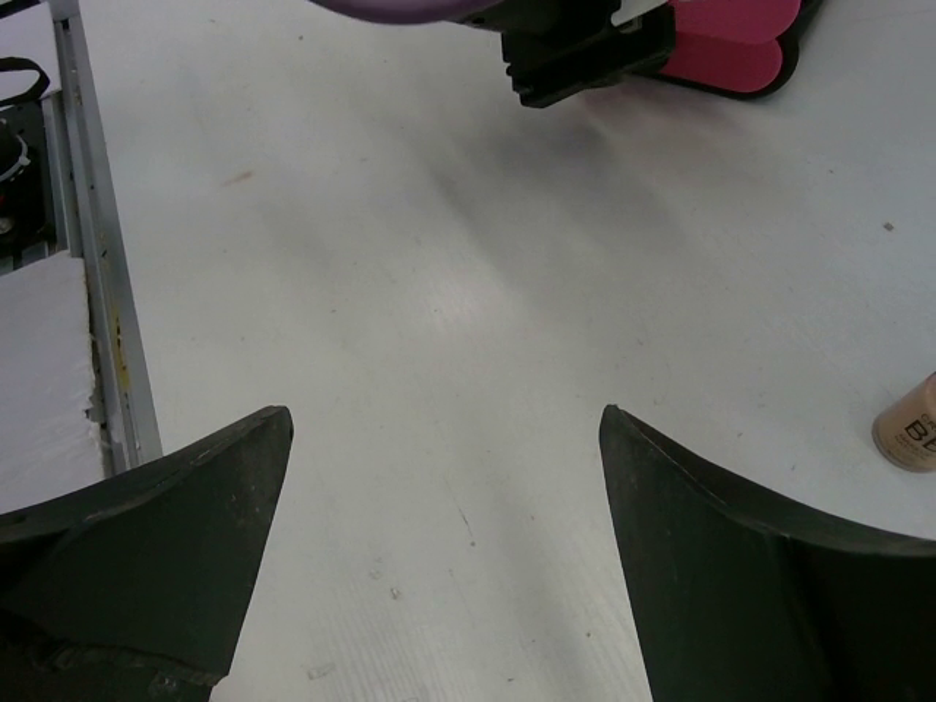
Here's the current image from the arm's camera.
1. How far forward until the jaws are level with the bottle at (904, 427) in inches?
2.7
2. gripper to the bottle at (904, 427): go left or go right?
right
